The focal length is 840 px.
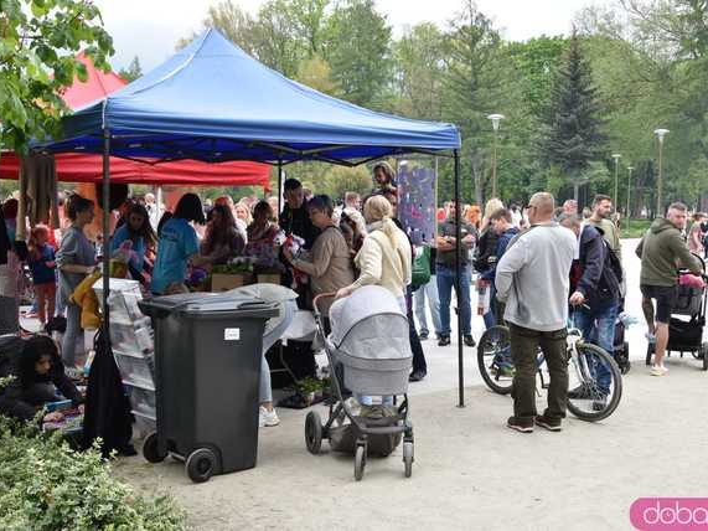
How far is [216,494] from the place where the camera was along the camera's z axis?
17.3 feet

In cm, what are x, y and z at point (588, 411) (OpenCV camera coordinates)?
(205, 128, 740)

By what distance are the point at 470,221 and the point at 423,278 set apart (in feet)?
14.2

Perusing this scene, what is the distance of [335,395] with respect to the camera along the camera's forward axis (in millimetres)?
5965

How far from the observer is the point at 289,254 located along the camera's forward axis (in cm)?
791

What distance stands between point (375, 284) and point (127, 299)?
192cm

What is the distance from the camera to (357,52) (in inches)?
2594

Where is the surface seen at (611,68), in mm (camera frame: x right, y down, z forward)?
(19281, -14693, 63168)

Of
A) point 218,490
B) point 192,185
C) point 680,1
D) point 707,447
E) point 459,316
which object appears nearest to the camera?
point 218,490

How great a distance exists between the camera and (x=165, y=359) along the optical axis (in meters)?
5.61

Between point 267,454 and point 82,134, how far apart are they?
8.74 feet

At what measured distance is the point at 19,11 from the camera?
16.7 feet

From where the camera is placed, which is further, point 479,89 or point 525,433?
point 479,89

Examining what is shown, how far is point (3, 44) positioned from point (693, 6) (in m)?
61.2

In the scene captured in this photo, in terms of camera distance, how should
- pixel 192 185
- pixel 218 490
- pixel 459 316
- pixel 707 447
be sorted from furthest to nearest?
pixel 192 185 → pixel 459 316 → pixel 707 447 → pixel 218 490

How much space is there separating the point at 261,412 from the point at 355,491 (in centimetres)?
183

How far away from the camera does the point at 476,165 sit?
6490 centimetres

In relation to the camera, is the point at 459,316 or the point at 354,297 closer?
the point at 354,297

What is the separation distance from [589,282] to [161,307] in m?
4.16

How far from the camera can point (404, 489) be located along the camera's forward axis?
5.40 m

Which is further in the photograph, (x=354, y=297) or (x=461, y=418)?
(x=461, y=418)

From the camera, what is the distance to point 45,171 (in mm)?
8111

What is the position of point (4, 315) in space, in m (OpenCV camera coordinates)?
(-4.00, 0.57, 9.66)
